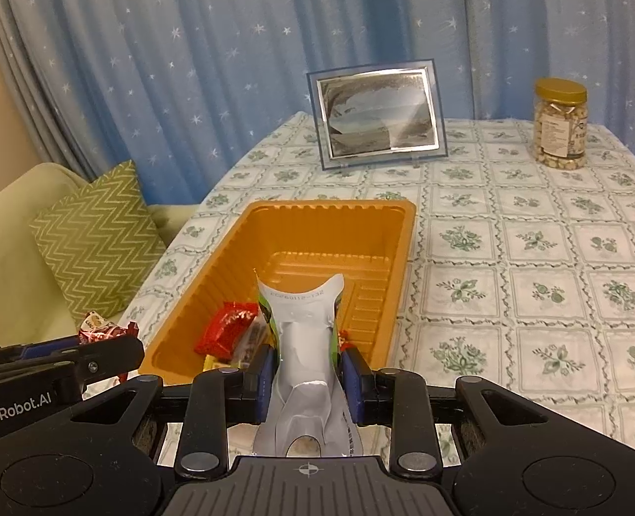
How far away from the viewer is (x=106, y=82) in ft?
3.111

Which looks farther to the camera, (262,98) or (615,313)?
(262,98)

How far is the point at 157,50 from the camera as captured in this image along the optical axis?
84.3 centimetres

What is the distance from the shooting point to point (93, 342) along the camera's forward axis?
0.487 feet

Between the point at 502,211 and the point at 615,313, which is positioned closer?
the point at 615,313

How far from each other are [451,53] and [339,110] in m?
0.323

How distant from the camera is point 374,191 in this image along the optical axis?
0.561 m

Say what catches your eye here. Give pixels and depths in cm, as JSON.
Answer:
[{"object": "jar", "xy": [560, 130], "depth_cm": 48.4}, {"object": "tablecloth", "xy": [556, 269], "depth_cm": 36.6}, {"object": "white-and-green pouch", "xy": [304, 323], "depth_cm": 13.7}]

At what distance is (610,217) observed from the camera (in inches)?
15.85

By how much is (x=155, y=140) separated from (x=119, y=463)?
48.83 inches

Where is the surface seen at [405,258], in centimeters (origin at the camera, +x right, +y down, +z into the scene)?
(8.2, 0.0, 34.2)

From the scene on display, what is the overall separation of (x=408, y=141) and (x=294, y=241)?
0.923ft

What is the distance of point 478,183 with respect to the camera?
0.530 meters

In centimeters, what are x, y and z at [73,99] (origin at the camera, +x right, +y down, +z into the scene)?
(-82.6, -54.8, 98.5)

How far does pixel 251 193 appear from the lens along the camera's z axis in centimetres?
63.9

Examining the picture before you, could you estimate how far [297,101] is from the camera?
880mm

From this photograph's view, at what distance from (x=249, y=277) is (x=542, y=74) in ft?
2.589

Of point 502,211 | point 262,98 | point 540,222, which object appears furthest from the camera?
point 262,98
